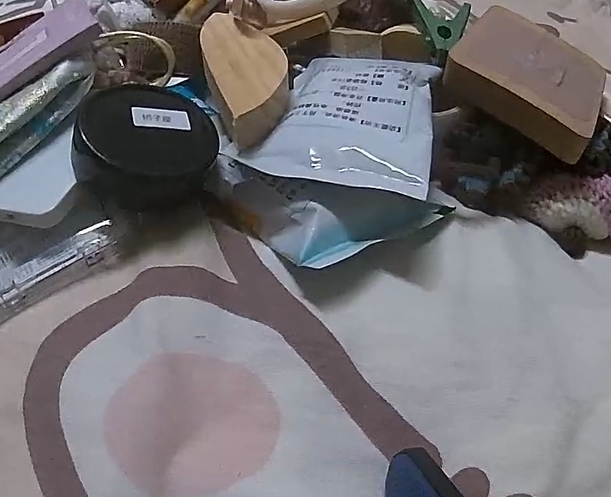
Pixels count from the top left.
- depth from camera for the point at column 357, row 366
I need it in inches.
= 5.0
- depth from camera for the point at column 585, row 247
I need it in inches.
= 6.7
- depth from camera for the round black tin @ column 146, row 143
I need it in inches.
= 5.7
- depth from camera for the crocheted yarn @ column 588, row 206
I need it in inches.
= 6.5
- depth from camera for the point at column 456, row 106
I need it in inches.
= 7.1
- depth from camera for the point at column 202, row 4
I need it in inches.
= 9.6
